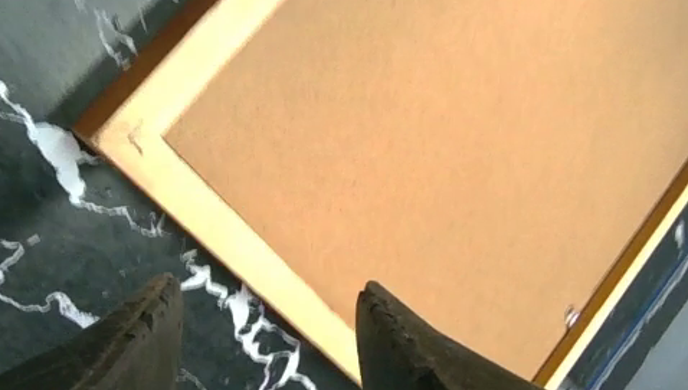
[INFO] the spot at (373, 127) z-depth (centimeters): 25.1
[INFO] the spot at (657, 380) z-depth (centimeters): 58.2
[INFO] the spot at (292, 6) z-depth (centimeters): 21.2
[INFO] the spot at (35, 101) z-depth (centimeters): 17.3
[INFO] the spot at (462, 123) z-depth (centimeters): 28.5
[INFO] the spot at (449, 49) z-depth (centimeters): 26.6
